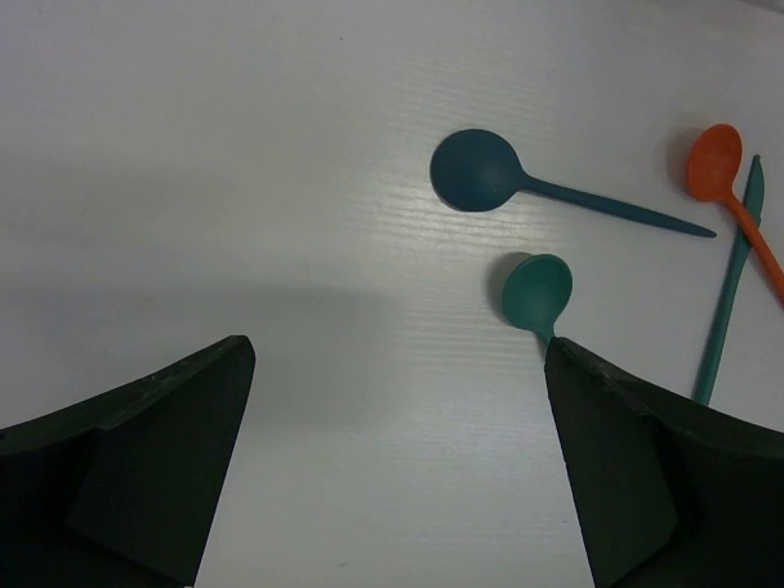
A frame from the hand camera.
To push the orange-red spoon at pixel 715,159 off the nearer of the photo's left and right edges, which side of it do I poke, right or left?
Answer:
left
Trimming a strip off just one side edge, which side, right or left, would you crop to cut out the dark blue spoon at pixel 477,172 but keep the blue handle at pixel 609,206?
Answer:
left
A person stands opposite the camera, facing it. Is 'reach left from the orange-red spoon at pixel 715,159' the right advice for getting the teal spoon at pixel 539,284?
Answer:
no
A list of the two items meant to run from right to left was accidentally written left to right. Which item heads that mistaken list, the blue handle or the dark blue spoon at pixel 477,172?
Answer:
the dark blue spoon
